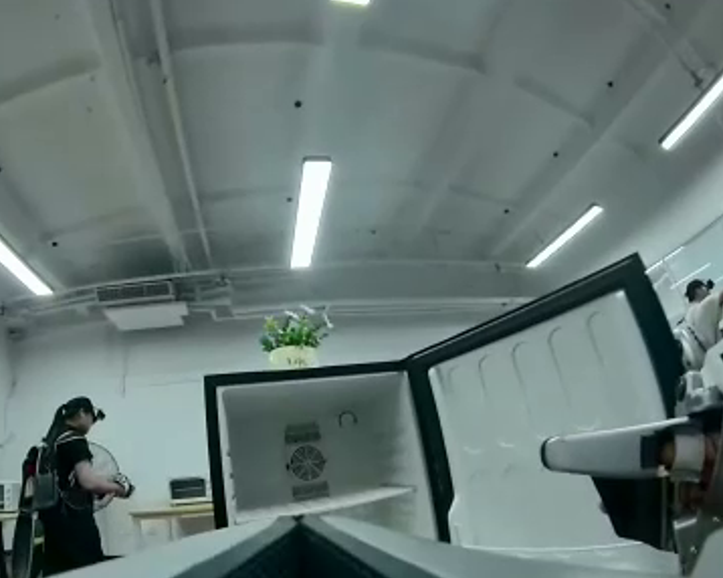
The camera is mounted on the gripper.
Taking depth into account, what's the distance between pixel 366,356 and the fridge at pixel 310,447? About 10.7 ft.
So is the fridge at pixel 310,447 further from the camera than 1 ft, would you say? Yep.
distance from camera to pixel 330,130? It's about 9.1 ft away.
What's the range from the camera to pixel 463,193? Maybe 13.0 ft.
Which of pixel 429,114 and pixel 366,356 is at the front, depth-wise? pixel 429,114
